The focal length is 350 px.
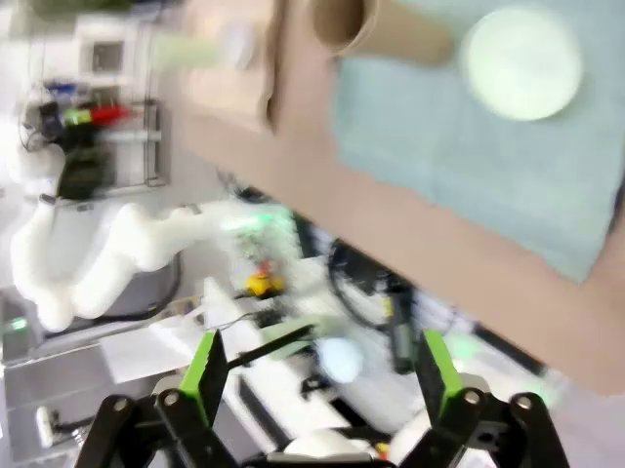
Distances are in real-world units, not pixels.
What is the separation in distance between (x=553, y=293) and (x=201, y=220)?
2.746ft

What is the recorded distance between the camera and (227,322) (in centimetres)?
118.3

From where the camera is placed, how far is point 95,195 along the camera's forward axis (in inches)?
137.20

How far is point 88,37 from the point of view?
2.713 metres

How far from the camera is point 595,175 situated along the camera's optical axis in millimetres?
264

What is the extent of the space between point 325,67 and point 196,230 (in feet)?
1.880

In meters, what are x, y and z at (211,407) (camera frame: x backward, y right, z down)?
(-0.105, -0.035, 0.055)

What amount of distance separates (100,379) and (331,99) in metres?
3.889

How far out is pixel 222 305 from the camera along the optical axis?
1.221 metres

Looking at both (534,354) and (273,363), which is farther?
(273,363)

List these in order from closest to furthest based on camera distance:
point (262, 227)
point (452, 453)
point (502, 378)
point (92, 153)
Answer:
1. point (452, 453)
2. point (502, 378)
3. point (262, 227)
4. point (92, 153)

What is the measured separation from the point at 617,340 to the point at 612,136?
0.702 feet

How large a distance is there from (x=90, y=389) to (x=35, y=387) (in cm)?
65.0

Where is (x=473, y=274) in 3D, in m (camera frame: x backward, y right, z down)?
(-0.411, 0.194, 0.041)

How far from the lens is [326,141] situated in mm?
557

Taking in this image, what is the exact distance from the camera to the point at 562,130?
28.4cm

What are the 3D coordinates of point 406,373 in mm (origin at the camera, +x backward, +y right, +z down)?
(-659, 178, 264)

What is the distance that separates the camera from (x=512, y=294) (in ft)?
1.228

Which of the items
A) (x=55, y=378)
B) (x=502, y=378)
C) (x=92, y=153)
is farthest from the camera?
(x=92, y=153)

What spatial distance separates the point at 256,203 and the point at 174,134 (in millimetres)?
2832

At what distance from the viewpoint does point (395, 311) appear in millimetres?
658

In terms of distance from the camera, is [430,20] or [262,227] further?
[262,227]

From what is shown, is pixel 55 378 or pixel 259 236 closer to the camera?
pixel 259 236
